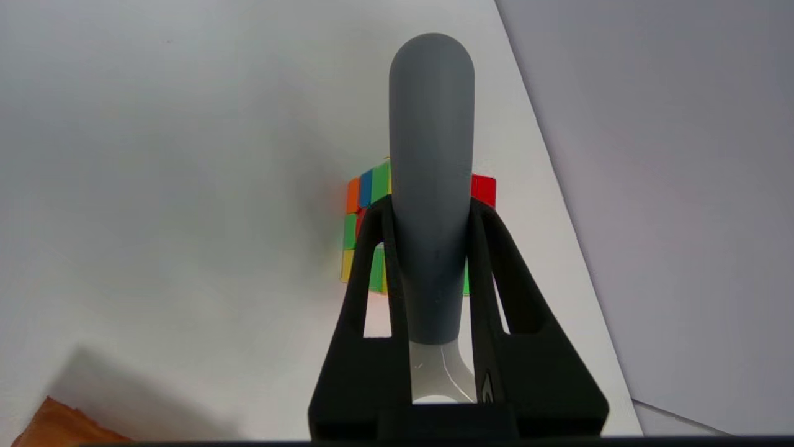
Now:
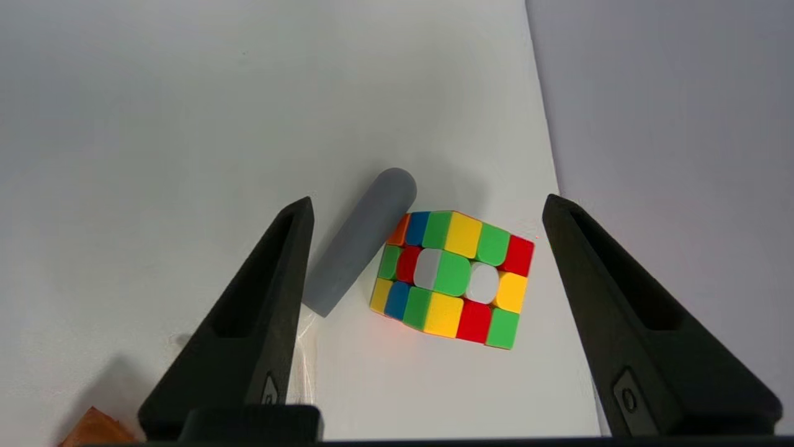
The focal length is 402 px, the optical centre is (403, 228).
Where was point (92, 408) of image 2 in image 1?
[47, 397]
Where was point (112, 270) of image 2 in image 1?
[63, 266]
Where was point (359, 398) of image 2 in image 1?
hidden
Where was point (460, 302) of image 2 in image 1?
hidden
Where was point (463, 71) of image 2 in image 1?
[407, 32]
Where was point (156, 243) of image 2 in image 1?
[104, 235]
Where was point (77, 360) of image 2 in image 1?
[39, 356]
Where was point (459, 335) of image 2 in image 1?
hidden
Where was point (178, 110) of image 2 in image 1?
[110, 104]
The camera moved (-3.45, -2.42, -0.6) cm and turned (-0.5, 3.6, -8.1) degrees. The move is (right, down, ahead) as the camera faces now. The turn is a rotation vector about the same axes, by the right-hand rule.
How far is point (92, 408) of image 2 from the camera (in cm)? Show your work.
Same point in image 1: (47, 397)
Lens distortion: small
With the camera's turn undone = (47, 397) rotated by (0.5, -3.6, 8.1) degrees = (-21, 347)
Shift in x = -21 − 92 = -113 px
Pixels from centre = -21 − 403 = -424 px
Depth = (focal length × move right − pixels from centre × move ahead) ÷ shift = (402 × (-3.45) − (-424) × (-0.6)) ÷ (-113) = (-1386.9 − 254.4) ÷ (-113) = -1641.3 ÷ (-113) = 14.5 cm
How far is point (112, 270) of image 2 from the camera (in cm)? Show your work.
Same point in image 1: (63, 266)
Lens distortion: small
With the camera's turn undone = (63, 266) rotated by (0.5, -3.6, 8.1) degrees = (15, 212)
Shift in x = 15 − 112 = -97 px
Pixels from centre = 15 − 403 = -388 px
Depth = (focal length × move right − pixels from centre × move ahead) ÷ shift = (402 × (-3.45) − (-388) × (-0.6)) ÷ (-97) = (-1386.9 − 232.8) ÷ (-97) = -1619.7 ÷ (-97) = 16.7 cm
